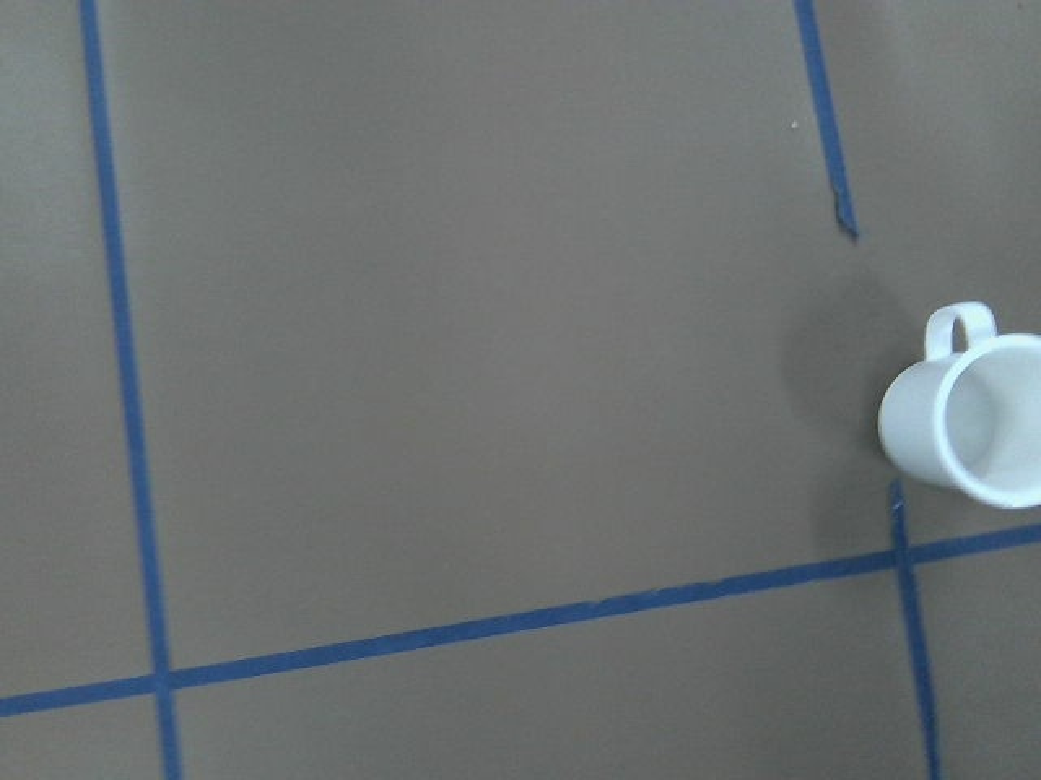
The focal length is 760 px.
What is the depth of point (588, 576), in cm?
40.0
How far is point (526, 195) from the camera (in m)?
0.411
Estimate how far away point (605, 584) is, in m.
0.400
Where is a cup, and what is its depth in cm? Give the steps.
Pixel: (960, 418)
Edge pixels: (959, 303), (959, 489)
Size in pixels = 489 - 303 = 186 px
Actual size ≈ 9.5 cm
Depth = focal length · actual size / size in pixels = 760 · 9.5 / 186 = 38.8 cm
